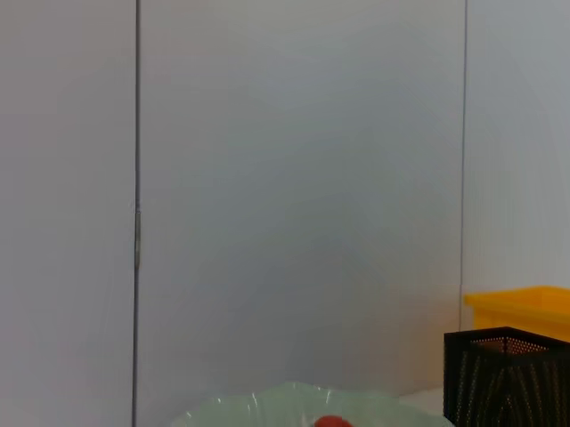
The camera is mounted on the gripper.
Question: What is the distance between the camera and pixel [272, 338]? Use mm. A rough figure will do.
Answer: Pixel [272, 338] sits about 518 millimeters away.

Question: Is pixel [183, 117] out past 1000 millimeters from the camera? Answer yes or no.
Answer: No.

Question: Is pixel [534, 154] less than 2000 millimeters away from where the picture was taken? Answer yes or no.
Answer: Yes.

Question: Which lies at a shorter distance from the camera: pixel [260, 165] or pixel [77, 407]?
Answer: That's pixel [77, 407].

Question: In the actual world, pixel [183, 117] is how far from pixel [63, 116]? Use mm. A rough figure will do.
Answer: approx 95 millimeters

